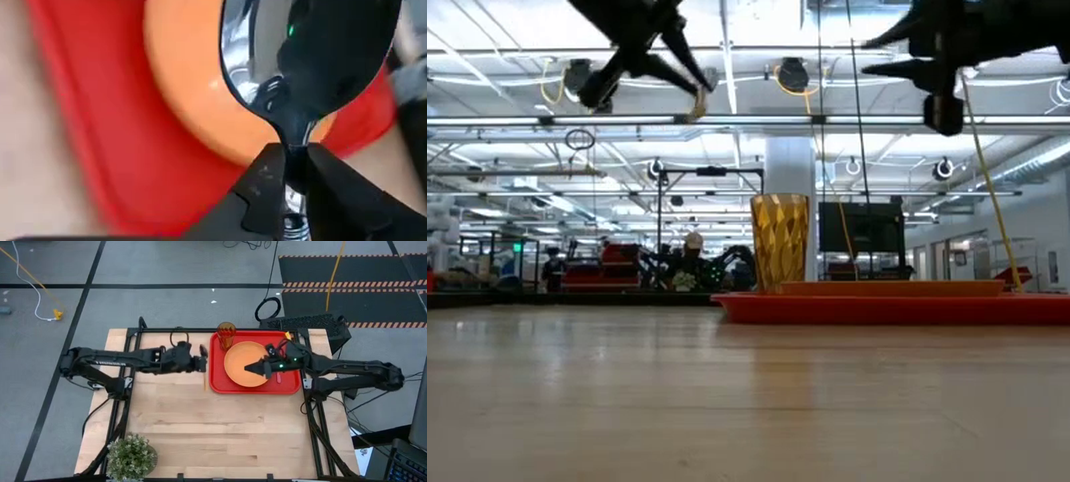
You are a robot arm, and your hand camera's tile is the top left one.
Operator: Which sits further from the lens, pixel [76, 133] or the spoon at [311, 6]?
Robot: pixel [76, 133]
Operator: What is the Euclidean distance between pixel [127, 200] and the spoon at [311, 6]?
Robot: 24.8 cm
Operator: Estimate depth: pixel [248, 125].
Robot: 38.2 cm
